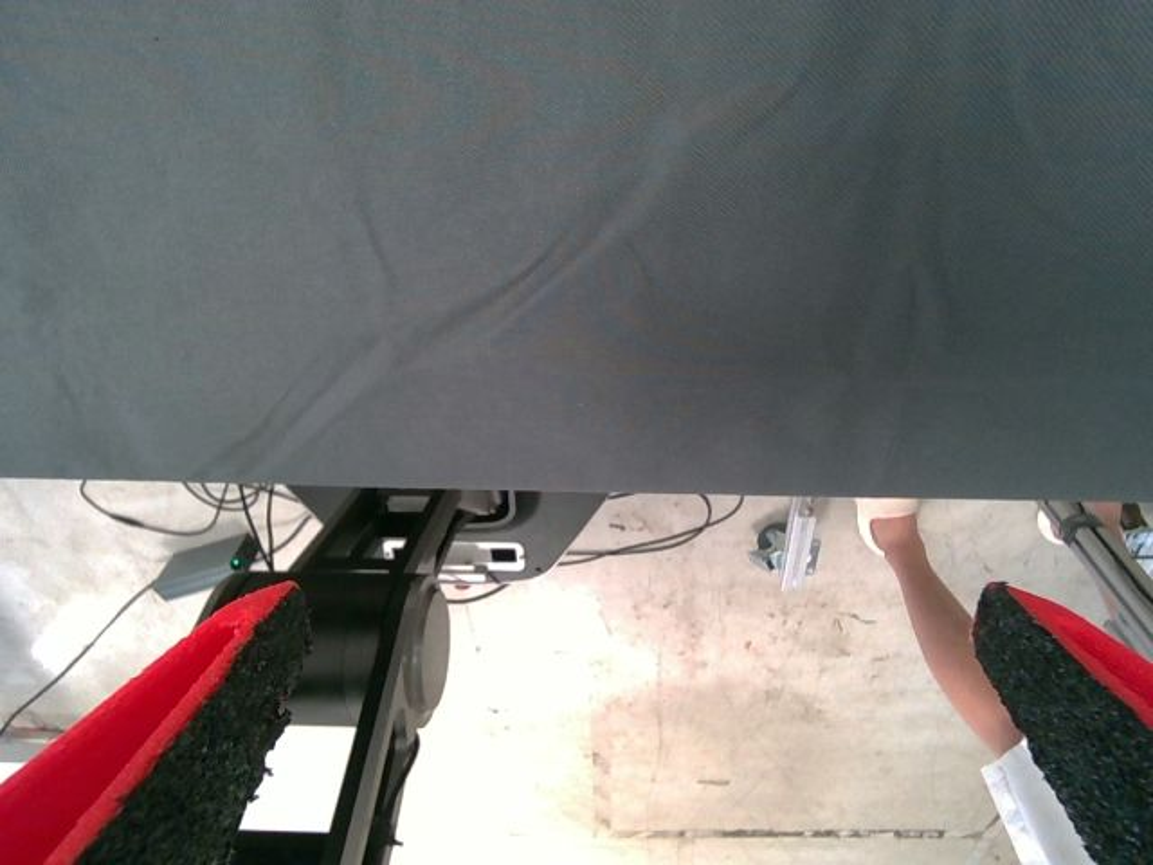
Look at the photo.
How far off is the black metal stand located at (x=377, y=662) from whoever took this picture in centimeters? Approximately 50.6 cm.
